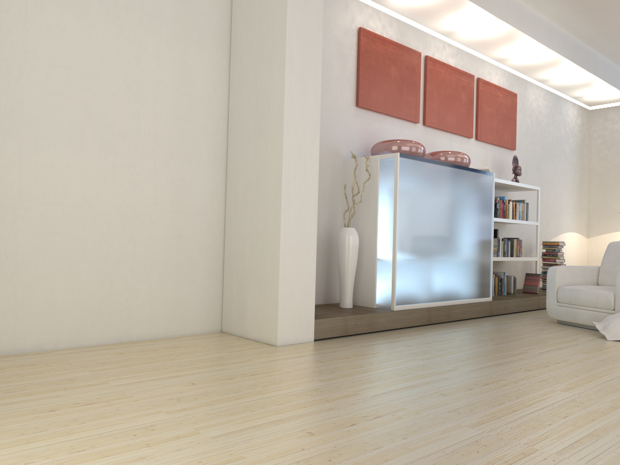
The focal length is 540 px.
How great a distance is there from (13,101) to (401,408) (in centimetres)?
290

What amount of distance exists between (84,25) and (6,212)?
4.41 ft

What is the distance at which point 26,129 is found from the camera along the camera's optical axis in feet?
11.0

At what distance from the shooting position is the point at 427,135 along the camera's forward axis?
617 cm

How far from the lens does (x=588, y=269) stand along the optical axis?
18.3 feet

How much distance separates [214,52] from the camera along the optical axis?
4278 mm

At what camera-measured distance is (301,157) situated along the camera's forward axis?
3938mm

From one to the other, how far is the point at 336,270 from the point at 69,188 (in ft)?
8.41

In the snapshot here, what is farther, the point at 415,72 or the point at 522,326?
the point at 415,72

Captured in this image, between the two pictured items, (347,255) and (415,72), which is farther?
(415,72)

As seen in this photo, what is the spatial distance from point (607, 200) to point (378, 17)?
5801 mm

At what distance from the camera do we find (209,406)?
7.86ft

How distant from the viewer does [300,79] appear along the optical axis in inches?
155

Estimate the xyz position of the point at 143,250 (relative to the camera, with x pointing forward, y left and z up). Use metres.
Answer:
(3.88, 1.21, -0.13)

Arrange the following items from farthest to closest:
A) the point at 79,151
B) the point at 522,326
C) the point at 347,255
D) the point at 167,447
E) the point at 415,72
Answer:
the point at 415,72 > the point at 522,326 > the point at 347,255 > the point at 79,151 > the point at 167,447

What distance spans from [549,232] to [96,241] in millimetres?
6935

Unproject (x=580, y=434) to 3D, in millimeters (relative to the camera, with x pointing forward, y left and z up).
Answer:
(2173, -1094, -817)

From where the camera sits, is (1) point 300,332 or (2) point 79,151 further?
(1) point 300,332

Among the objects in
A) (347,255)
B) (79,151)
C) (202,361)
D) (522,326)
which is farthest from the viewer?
(522,326)

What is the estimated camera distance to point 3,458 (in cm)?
178

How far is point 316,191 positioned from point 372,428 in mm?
2187

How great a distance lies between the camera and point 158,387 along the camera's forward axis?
268 cm

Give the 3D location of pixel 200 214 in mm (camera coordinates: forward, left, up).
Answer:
(4201, 855, 140)
